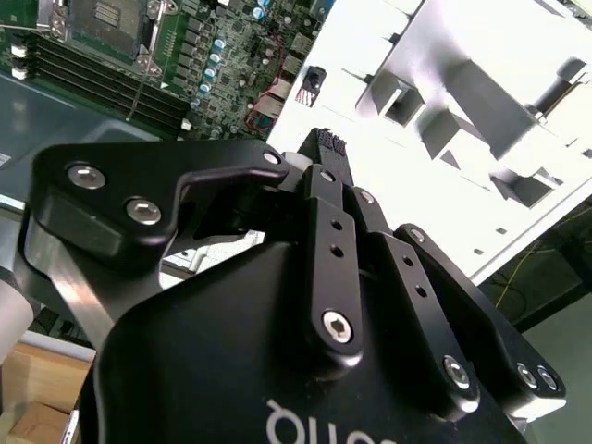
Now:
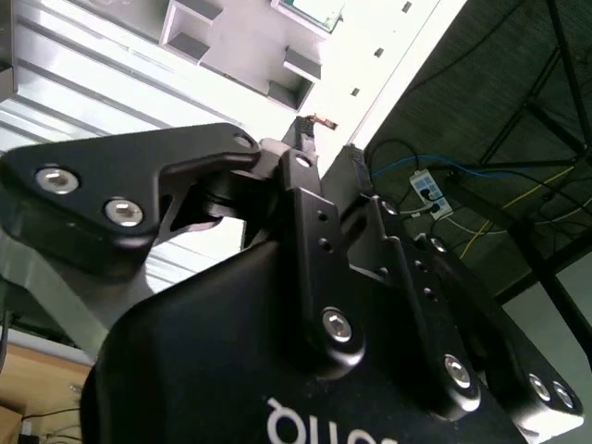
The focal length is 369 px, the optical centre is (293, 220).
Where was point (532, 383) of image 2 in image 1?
on the gripper
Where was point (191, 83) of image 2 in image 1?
[418, 176]
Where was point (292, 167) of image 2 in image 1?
moved
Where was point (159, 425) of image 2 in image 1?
on the gripper
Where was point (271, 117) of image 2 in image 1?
[478, 202]
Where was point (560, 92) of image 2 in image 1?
out of view
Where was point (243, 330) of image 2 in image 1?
on the gripper
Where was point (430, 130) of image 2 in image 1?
hidden
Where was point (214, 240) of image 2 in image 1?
hidden
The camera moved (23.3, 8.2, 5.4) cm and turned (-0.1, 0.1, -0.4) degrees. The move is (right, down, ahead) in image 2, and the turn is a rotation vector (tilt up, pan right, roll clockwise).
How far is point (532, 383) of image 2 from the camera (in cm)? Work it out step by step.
In image 1: it moves with the camera, so can't triangulate
Estimated depth: about 9.0 cm
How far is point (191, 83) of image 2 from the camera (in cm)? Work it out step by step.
In image 1: (418, 176)
Lens distortion: small
Without the rotation = (418, 176) rotated by (0.1, -0.1, 0.4) degrees = (418, 176)
Parallax in x = 418 - 191 = 227 px
Pixels from centre = 418 - 293 = 125 px
Depth = (focal length * move right - pixels from centre * move ahead) / parallax = (369 * 23.3 - 125 * 5.4) / 227 = (8597.7 - 675) / 227 = 7922.7 / 227 = 34.9 cm
